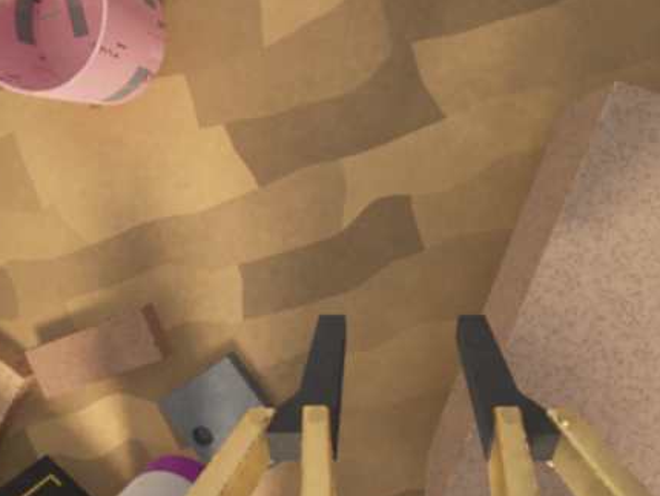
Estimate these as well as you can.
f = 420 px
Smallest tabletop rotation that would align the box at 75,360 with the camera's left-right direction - 22 deg
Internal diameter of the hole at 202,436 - 0.014 meters
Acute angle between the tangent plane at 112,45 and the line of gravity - 2 deg
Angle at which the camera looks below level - 72 deg
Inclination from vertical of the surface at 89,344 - 90 deg
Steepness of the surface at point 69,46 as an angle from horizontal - 0 deg
